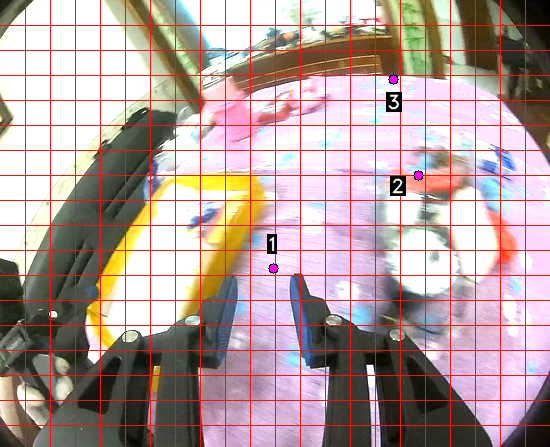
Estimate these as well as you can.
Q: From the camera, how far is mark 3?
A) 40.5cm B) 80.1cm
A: A
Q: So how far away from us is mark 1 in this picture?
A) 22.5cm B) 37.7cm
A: A
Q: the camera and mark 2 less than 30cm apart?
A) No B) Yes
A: B
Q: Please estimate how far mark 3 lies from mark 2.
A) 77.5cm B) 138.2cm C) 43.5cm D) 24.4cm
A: C
